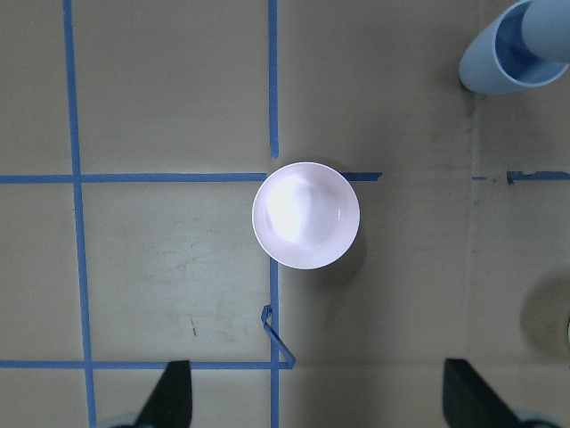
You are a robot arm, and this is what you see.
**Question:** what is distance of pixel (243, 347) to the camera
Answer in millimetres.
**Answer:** 521

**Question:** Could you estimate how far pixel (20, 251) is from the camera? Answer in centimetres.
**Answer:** 51.0

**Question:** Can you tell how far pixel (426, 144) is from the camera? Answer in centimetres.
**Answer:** 48.7

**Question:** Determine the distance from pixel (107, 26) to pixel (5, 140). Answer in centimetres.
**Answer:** 18.4

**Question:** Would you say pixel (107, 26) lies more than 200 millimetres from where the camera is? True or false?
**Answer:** True

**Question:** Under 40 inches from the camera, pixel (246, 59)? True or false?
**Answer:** True

